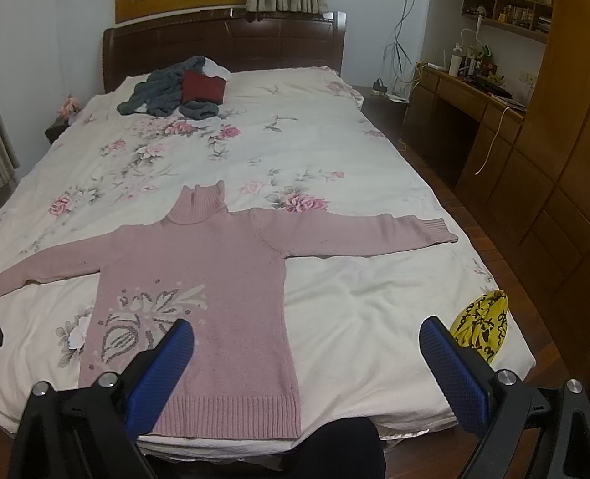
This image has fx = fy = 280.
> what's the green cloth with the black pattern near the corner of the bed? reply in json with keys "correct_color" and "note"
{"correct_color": "yellow", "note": "the cloth with the black pattern is yellow, not green"}
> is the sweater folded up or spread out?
it's spread out flat with its sleeves stretched to the sides.
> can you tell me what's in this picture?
a pink turtleneck sweater is laid out on a bed with a white floral sheet, with robot grippers at the bottom of the view and wooden furniture along the right side.
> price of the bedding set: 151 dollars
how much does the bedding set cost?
151 dollars
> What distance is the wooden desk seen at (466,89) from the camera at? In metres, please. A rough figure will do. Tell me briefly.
Somewhere near 1.5 m.
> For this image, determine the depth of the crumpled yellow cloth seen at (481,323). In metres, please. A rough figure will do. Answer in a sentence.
The camera is 0.4 m from the crumpled yellow cloth seen at (481,323).
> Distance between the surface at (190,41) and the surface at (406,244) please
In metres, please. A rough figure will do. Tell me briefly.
1.9 m or so.
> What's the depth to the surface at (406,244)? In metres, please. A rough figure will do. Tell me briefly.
Around 0.7 m.
